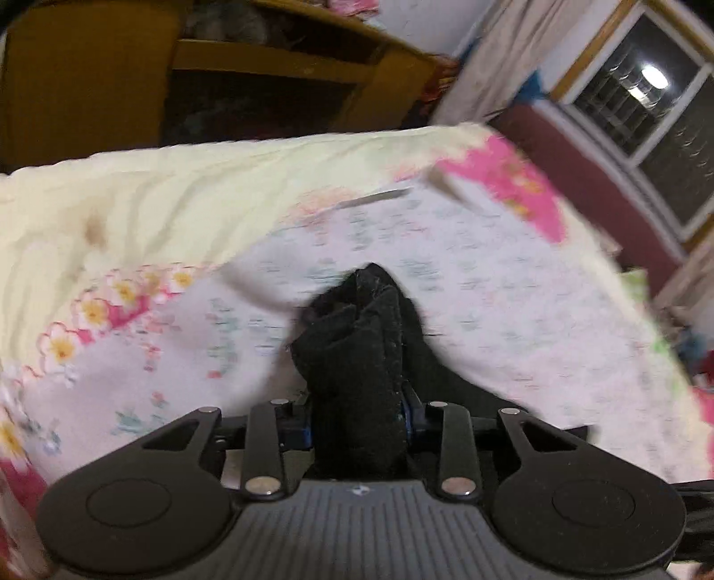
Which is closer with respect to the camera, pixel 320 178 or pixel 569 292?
pixel 320 178

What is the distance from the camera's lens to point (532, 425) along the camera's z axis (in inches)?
3.20

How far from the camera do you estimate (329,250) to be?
272 millimetres

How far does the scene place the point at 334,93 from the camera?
78.7 cm

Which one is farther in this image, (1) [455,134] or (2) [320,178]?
(1) [455,134]

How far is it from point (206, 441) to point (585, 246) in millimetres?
869

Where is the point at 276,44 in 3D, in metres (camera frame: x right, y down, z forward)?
(-0.194, -0.617, 0.573)

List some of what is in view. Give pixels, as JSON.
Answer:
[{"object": "black pants", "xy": [357, 348]}, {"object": "window", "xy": [646, 111]}]

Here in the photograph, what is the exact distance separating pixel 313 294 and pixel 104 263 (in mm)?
147

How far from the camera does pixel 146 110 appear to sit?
1.471ft

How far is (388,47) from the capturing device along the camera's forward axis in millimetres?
735

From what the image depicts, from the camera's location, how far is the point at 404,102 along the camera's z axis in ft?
3.332

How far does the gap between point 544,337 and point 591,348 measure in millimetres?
148

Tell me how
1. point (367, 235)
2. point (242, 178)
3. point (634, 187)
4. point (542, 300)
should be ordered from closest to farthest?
1. point (242, 178)
2. point (367, 235)
3. point (542, 300)
4. point (634, 187)

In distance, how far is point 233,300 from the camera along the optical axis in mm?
197

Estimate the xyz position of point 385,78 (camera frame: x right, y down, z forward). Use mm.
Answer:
(79, -711, 843)

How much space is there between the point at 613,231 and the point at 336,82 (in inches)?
67.56

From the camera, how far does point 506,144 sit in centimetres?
84.6
